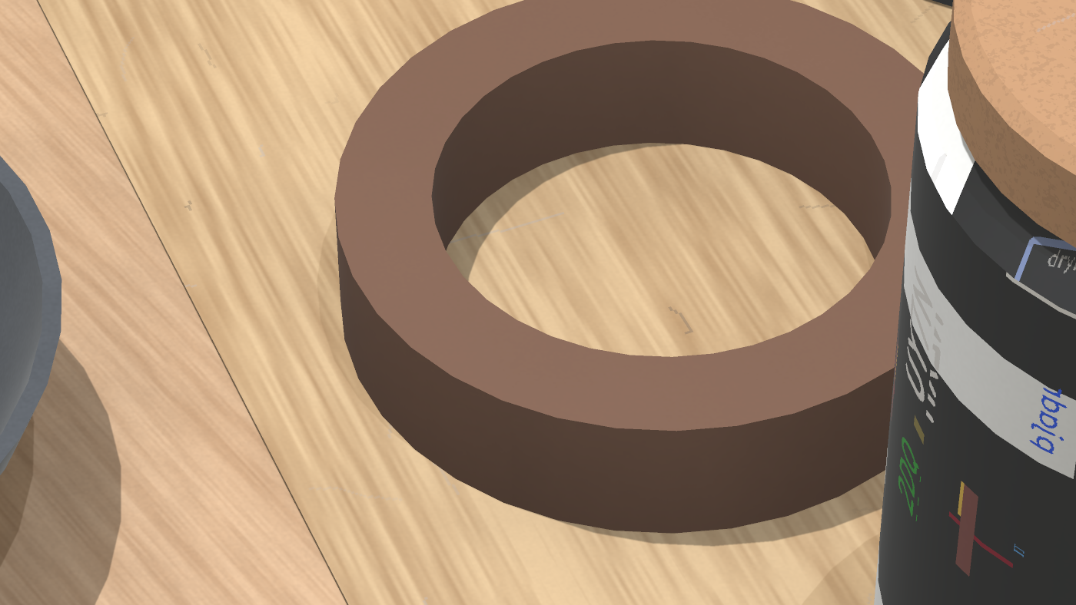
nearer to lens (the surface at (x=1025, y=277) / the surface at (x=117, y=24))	The surface at (x=1025, y=277)
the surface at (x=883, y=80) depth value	26 inches
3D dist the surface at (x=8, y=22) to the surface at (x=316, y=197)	3 inches
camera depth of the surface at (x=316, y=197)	26 inches
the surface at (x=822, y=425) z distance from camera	24 inches
